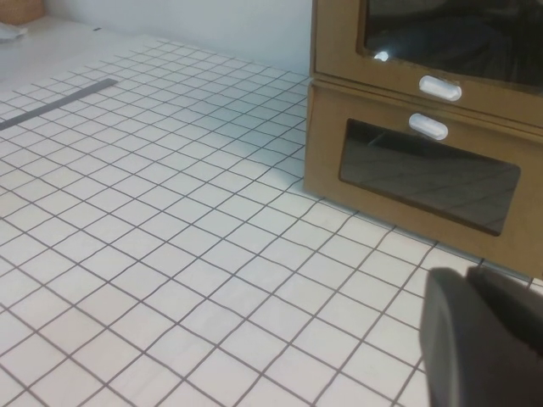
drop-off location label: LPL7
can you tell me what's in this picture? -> a white tiled floor with a brown cabinet-like unit that has dark panels and white handles, plus a dark blurry shape in the bottom right corner.
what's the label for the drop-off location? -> the drop-off location label is LPL7.
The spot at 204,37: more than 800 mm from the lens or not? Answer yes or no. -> Yes
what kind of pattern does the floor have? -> it has a grid of dark lines between white squares.
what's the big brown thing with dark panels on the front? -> a cabinet-like unit
